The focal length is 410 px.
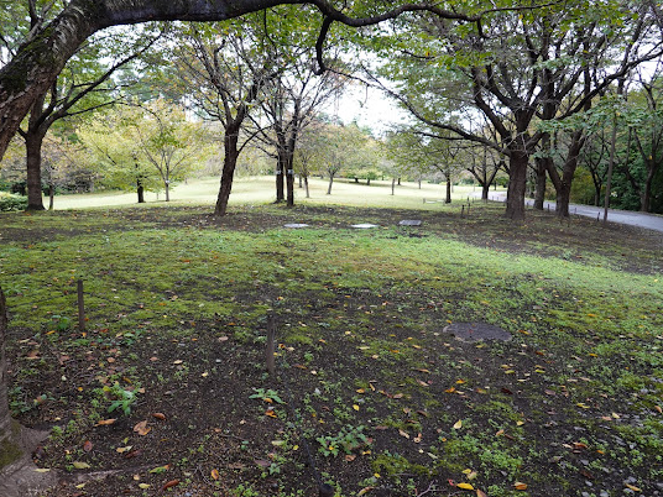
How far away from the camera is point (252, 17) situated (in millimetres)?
6343

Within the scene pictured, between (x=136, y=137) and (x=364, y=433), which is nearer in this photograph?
(x=364, y=433)

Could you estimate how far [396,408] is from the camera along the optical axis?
3696mm

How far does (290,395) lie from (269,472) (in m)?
0.70

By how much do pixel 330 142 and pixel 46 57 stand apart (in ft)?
63.5

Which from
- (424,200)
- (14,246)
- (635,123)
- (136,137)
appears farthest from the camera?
(424,200)

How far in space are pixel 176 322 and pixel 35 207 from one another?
1399cm

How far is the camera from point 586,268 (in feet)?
33.2

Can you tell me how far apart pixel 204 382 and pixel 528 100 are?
16235 millimetres

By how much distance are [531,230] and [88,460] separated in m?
16.6

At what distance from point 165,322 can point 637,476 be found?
4646 mm

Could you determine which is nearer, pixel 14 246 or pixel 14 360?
pixel 14 360

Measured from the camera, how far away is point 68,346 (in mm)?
3997

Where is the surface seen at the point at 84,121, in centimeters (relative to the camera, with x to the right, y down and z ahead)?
(-1444, -741, 2281)

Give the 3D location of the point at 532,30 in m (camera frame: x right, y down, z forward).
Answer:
(7.11, -7.76, 14.80)

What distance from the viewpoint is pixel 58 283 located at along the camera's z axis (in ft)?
19.0

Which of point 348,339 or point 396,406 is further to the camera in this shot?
point 348,339

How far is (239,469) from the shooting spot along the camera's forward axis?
2.77 metres

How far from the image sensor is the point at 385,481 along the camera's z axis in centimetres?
286

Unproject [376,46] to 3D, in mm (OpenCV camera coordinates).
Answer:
(788, -3588, 7224)

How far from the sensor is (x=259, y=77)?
39.6 feet

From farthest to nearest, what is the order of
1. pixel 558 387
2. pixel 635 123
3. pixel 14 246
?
pixel 635 123 → pixel 14 246 → pixel 558 387

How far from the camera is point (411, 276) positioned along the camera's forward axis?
804 cm
